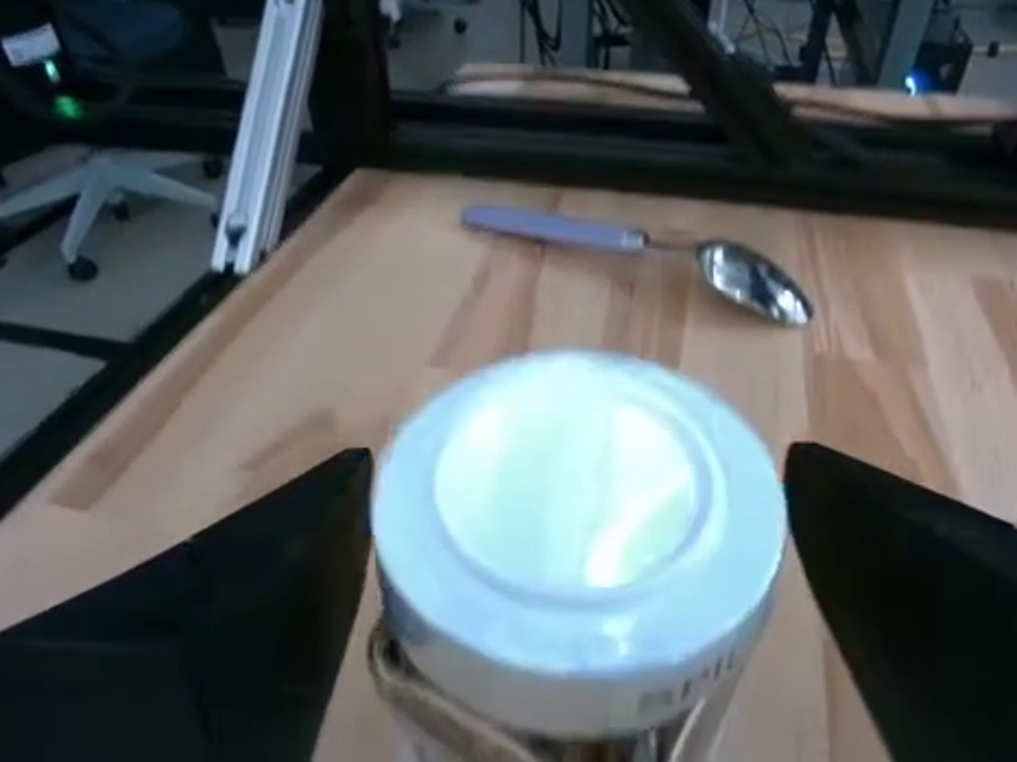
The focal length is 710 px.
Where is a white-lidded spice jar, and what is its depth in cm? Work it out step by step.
Position in the image: (577, 531)
Opposite edges: (374, 555), (782, 555)
Size in the image = 782 − 374 = 408 px
True size ≈ 4.3 cm
Depth = focal length × true size ÷ size in the image = 710 × 4.3 ÷ 408 = 7.5 cm
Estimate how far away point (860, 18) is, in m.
1.717
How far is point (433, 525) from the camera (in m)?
0.077
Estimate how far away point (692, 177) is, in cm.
34.9
